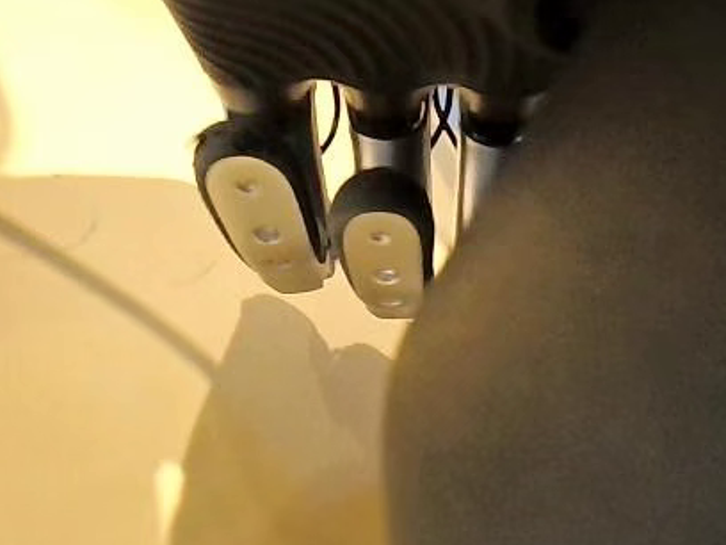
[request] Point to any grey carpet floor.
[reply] no grey carpet floor in view
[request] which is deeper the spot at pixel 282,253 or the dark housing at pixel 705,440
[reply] the spot at pixel 282,253
